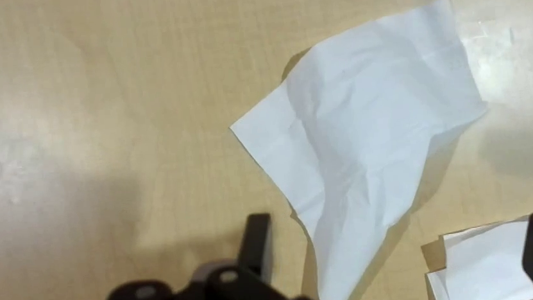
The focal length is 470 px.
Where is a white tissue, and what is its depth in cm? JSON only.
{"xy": [374, 101], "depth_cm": 31.5}
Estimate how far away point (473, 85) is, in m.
0.35
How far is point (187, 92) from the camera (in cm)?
34.3
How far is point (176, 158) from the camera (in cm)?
34.8
